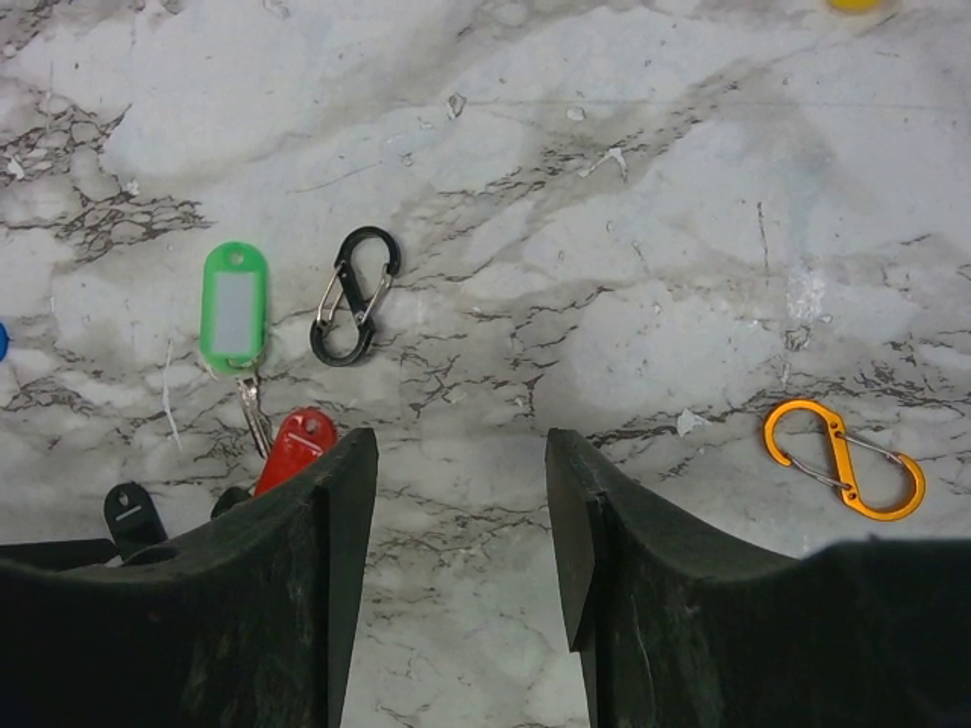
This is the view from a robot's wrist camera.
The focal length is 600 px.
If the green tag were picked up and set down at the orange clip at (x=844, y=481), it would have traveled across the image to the right.
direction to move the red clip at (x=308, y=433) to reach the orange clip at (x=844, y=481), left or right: right
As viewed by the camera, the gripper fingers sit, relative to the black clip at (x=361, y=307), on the right.
